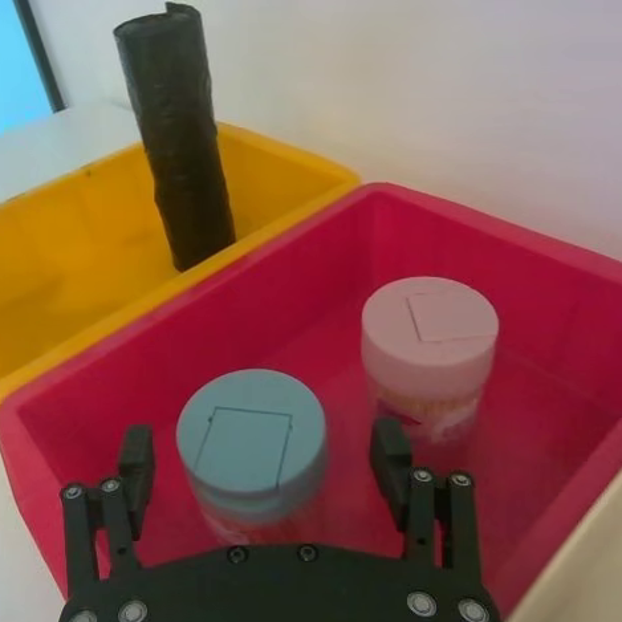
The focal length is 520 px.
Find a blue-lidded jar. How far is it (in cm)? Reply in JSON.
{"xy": [251, 439], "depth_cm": 16.7}
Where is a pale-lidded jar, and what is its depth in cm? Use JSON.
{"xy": [430, 330], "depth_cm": 19.3}
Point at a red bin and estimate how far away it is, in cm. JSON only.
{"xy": [555, 320], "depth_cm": 24.5}
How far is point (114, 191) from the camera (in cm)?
38.2
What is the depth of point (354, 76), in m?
0.36
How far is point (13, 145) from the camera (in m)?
0.59
